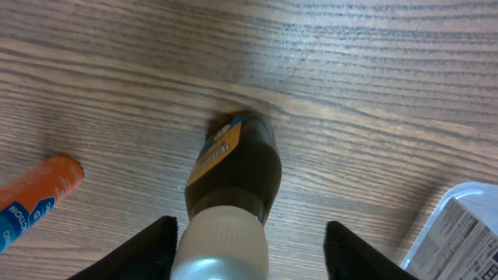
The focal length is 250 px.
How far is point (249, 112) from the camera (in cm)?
16.6
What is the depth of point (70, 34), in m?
0.149
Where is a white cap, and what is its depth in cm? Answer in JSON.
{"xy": [222, 253], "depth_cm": 6.7}
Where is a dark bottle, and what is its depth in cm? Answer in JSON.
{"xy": [234, 181], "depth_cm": 10.0}
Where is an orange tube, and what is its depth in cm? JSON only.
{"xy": [29, 197], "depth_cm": 14.3}
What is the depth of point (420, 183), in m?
0.186
